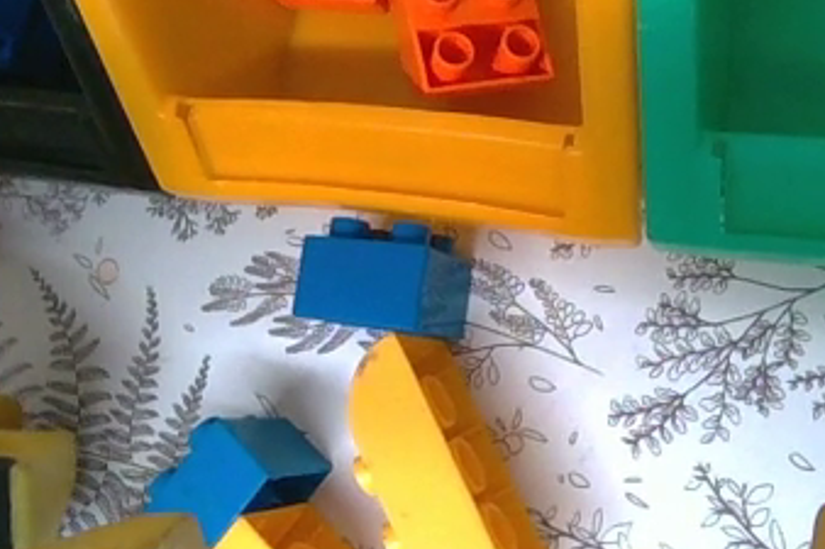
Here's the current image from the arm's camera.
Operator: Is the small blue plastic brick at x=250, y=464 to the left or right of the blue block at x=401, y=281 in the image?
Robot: Left.
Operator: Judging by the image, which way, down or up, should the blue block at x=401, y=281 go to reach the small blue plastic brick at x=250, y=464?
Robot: Down.
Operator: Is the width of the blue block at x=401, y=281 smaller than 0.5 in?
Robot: No.
